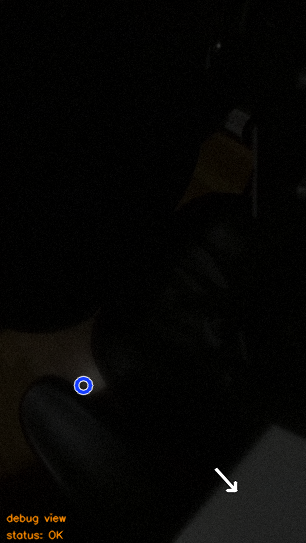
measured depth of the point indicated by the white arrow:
31.0cm
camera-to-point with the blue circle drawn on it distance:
113.6cm
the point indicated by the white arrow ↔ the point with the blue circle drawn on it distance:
91.6cm
